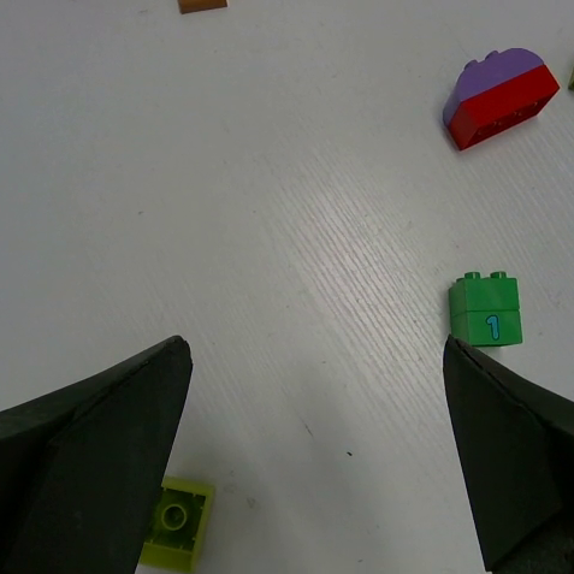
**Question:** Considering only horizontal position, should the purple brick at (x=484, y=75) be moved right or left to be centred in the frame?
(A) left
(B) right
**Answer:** A

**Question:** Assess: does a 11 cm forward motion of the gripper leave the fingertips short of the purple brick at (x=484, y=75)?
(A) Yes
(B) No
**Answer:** A

